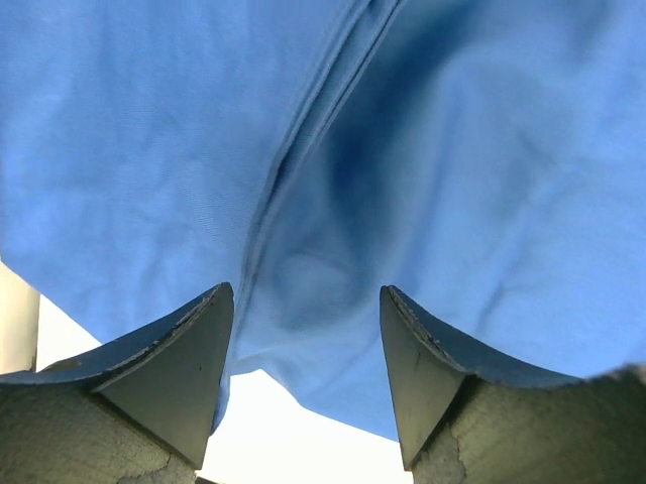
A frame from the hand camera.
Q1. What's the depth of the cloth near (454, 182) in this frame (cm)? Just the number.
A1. 19.4

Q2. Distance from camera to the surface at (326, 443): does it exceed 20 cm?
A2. yes

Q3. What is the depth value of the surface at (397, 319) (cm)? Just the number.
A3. 11.7

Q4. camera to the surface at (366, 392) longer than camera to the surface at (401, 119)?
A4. yes

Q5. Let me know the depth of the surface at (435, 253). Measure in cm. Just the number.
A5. 20.6

